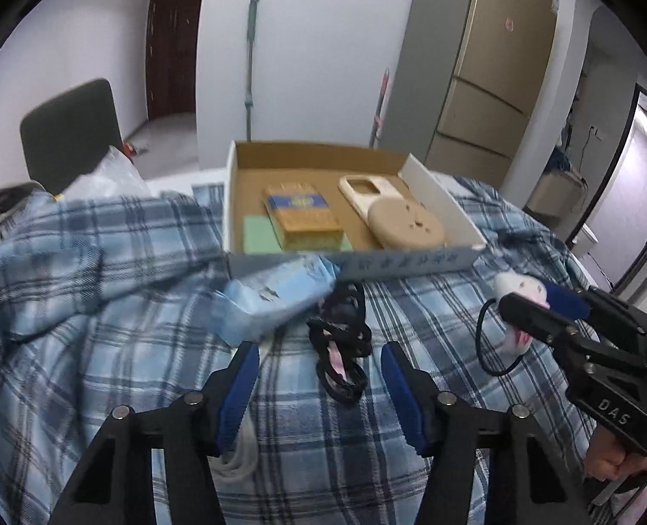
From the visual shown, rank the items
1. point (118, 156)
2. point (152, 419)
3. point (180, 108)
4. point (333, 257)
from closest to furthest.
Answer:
1. point (152, 419)
2. point (333, 257)
3. point (118, 156)
4. point (180, 108)

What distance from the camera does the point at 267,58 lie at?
89.2 centimetres

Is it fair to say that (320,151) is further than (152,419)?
Yes

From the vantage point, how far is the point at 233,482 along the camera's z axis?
0.315 feet

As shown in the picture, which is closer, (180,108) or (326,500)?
(326,500)

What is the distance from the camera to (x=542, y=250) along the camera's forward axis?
0.858 feet

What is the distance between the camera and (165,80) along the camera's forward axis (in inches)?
95.96

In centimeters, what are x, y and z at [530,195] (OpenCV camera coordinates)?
(136.3, -46.5, 130.6)

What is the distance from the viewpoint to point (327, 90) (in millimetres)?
1075

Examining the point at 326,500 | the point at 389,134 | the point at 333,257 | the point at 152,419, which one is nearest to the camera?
the point at 152,419

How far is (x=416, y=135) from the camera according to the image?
1.00 m

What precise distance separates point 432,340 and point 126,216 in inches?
10.38

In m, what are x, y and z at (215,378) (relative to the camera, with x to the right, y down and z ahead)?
(-0.039, 0.041, 0.082)

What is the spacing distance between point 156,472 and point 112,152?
0.34 meters

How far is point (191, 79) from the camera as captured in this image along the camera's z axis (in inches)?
100.75

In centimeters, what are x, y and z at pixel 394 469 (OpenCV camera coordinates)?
(4.2, 11.9, 11.4)

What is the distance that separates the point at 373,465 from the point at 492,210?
0.34m

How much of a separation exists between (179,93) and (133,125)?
0.77 m

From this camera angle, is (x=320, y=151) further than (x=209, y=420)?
Yes

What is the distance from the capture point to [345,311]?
16.4 cm

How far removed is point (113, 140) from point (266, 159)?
78.5 centimetres

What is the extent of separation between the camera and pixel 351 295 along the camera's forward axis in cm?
17.3

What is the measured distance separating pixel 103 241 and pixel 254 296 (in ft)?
0.45
